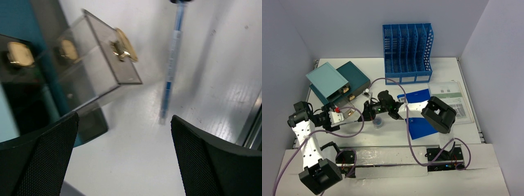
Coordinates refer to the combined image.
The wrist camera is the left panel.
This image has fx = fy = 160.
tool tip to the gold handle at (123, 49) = 7.1cm
